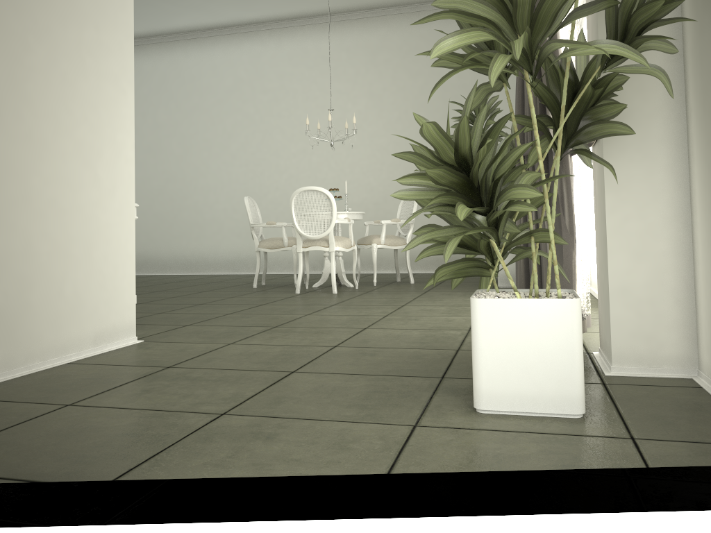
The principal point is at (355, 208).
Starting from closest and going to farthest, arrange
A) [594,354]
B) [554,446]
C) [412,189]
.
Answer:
[554,446] < [412,189] < [594,354]

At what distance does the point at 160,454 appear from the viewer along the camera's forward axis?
1.59 meters

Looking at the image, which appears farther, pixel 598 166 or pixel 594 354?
pixel 594 354

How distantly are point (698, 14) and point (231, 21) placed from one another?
852cm

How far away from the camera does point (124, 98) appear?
3365 mm

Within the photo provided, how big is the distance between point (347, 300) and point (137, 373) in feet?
9.43

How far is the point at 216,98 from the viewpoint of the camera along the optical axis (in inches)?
394

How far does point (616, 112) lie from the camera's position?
7.02ft

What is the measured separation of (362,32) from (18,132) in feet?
24.0

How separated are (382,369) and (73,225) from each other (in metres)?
1.63

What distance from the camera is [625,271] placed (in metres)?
2.37

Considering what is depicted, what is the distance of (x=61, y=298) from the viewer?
2.86 meters

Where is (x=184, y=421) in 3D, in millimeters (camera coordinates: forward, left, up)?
(1877, 524, -653)

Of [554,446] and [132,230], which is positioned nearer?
[554,446]

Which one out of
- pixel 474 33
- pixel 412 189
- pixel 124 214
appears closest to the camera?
pixel 474 33

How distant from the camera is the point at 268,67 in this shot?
978cm

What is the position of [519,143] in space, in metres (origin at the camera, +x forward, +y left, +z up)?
(2.16, -0.58, 0.23)

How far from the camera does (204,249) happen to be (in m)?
9.96

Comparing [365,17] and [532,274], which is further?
[365,17]

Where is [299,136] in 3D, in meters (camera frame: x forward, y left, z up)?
(9.60, 0.88, 1.13)

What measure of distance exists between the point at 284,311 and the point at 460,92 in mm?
5402

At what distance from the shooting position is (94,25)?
315 cm

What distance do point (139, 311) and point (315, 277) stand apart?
155 inches
